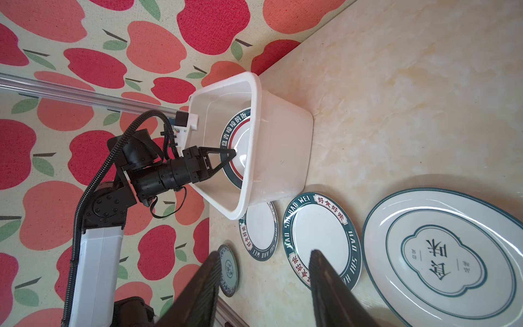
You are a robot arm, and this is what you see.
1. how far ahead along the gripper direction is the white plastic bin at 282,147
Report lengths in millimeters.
Around 243 millimeters to go.
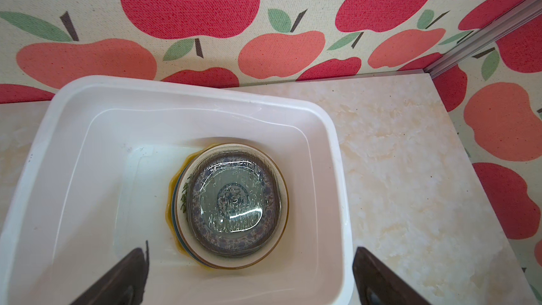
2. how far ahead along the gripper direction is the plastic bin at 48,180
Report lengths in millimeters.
Around 112 millimeters to go.
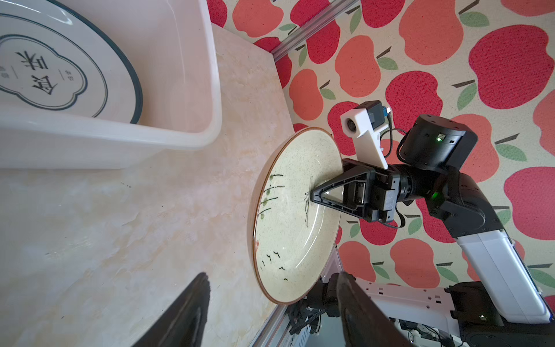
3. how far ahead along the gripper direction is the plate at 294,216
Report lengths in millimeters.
Around 124 millimeters to go.
